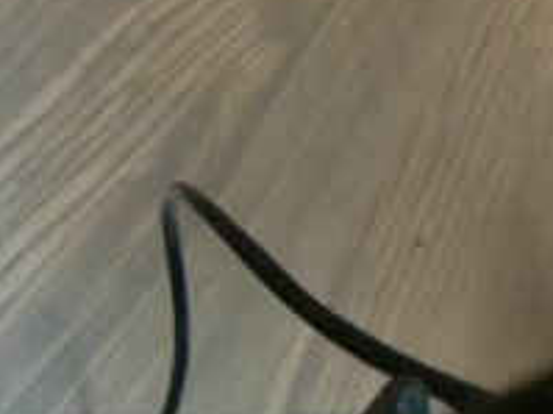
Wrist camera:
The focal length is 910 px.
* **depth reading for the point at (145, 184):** 438mm
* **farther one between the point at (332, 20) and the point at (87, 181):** the point at (332, 20)
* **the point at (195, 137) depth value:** 456mm
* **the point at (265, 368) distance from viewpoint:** 451mm
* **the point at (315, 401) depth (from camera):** 463mm
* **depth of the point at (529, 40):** 604mm
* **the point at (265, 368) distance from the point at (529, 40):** 301mm
